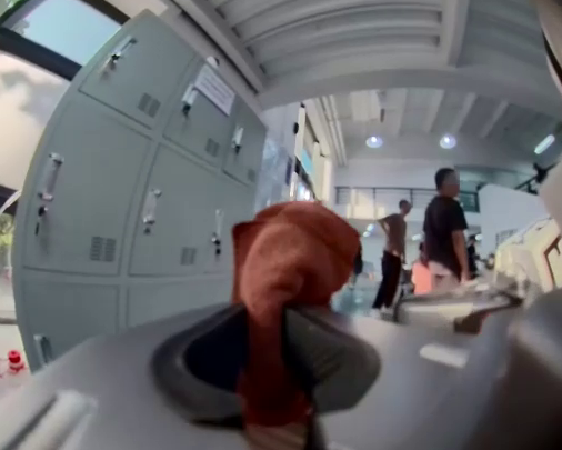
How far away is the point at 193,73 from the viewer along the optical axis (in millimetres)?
460

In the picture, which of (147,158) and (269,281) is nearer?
(269,281)

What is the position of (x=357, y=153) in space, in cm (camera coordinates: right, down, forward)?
(318.5, -289.2, 637.2)

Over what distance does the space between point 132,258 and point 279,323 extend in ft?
1.67

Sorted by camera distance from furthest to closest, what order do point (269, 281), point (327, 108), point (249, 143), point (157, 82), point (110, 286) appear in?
point (327, 108) → point (249, 143) → point (157, 82) → point (110, 286) → point (269, 281)

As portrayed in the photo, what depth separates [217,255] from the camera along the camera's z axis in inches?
27.21

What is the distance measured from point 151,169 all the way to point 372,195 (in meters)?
7.07

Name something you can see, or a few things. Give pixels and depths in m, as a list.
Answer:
- cloth (281, 278): 0.099 m

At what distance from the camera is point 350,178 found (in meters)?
6.56

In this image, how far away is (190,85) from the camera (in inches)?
18.13

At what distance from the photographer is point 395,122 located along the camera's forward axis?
4.35 meters

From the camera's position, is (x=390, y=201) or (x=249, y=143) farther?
(x=390, y=201)

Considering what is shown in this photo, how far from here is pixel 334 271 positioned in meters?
0.12

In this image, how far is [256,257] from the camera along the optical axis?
10.4 centimetres

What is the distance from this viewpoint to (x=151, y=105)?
35.6 cm

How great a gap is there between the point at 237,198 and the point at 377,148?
23.303 feet

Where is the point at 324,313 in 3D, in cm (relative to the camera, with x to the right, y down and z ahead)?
(2.3, 4.6, 8.1)

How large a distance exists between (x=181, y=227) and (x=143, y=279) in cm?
21.4
